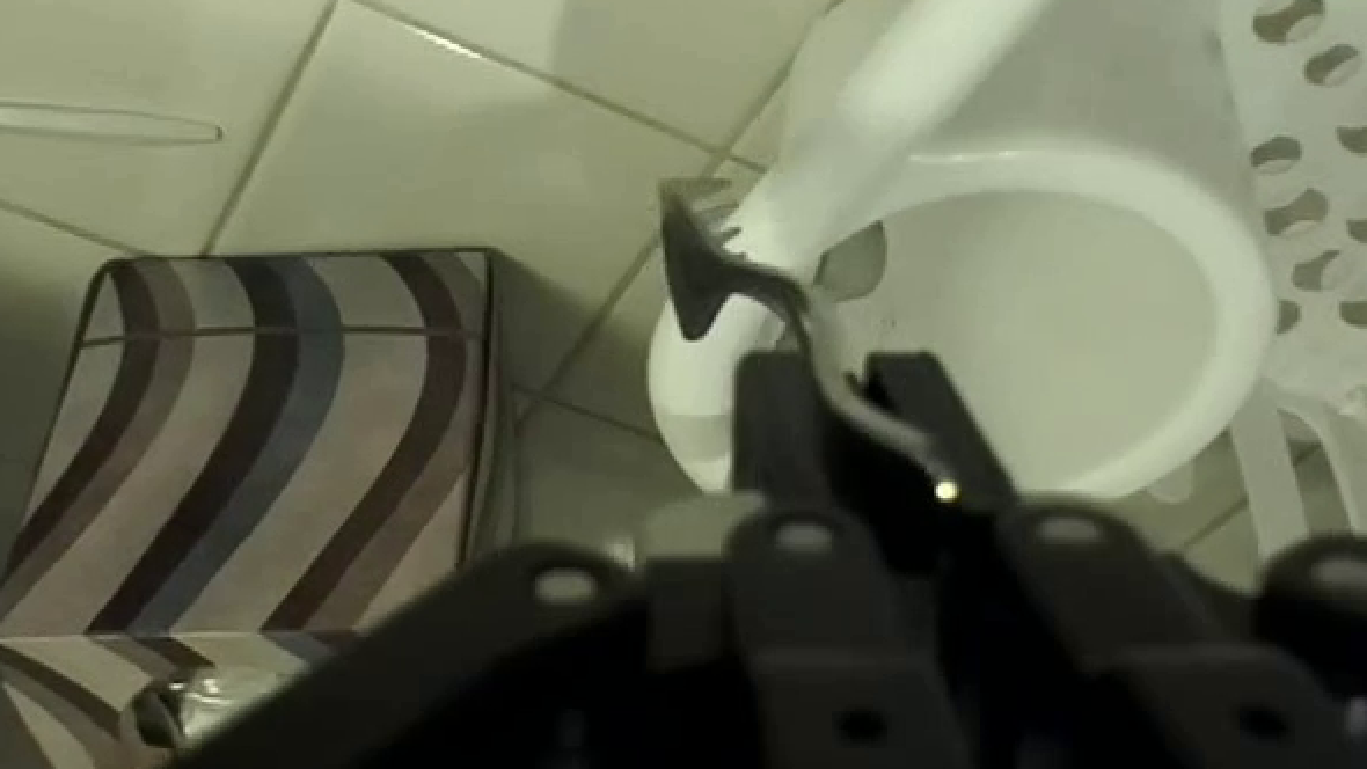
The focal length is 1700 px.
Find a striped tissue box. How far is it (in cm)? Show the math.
Location: (262, 487)
Endpoints: (18, 536), (479, 522)
Apparent size = √((479 − 18)² + (536 − 522)²) = 461 px
Real size ≈ 11.4 cm
Distance from the camera = focal length × real size ÷ apparent size = 1700 × 11.4 ÷ 461 = 42.0 cm
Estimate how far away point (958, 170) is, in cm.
31.5
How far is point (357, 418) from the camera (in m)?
0.43
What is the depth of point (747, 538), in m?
0.13
